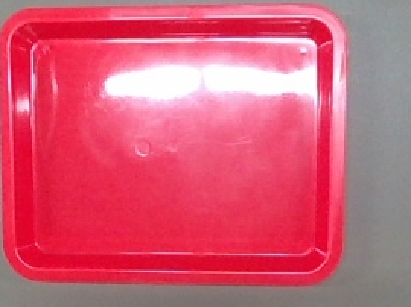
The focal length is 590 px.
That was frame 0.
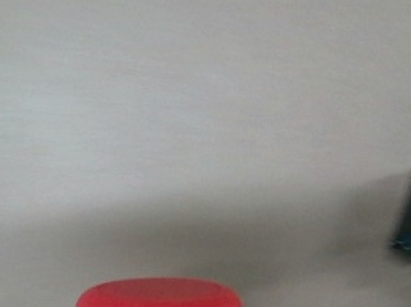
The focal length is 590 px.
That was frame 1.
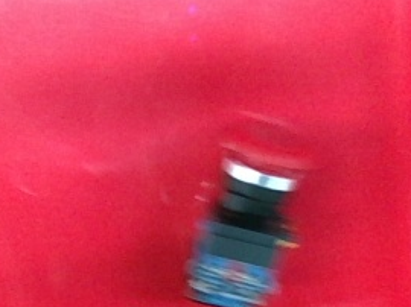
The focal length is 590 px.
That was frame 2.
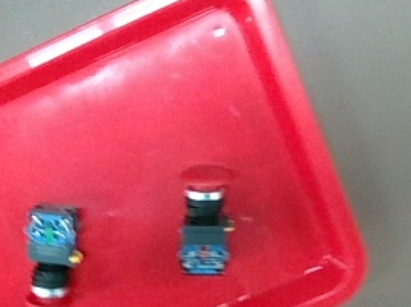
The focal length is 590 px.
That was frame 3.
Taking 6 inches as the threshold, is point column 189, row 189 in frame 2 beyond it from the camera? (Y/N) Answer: Y.
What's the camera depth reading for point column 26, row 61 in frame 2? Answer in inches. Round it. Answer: Maybe 10 inches.
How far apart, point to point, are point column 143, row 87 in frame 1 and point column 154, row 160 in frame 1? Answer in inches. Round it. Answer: Around 1 inch.
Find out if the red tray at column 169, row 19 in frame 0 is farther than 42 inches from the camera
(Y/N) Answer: N.
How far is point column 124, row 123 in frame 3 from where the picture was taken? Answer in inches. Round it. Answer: That's 18 inches.
